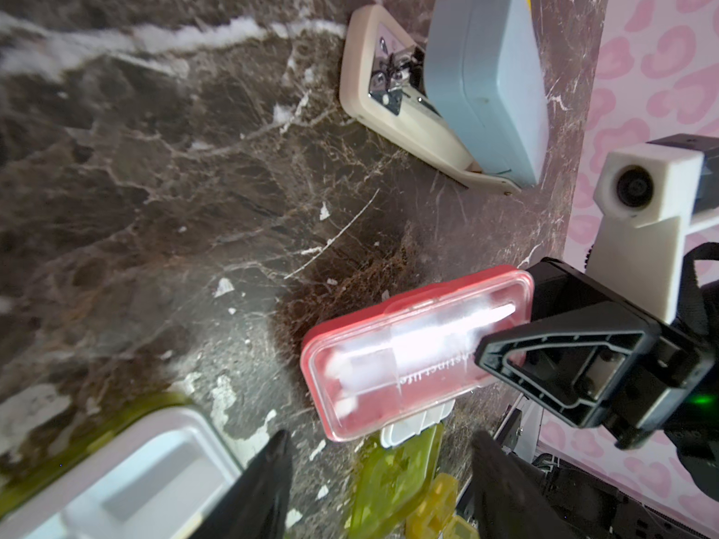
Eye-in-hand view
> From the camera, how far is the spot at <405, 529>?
276 millimeters
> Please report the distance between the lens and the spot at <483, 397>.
361 millimeters
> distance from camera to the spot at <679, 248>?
137 millimeters
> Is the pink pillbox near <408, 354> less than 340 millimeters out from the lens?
yes
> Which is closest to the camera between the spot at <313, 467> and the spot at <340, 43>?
the spot at <340, 43>
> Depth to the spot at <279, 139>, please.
119 millimeters
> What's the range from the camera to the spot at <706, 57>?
392 millimeters
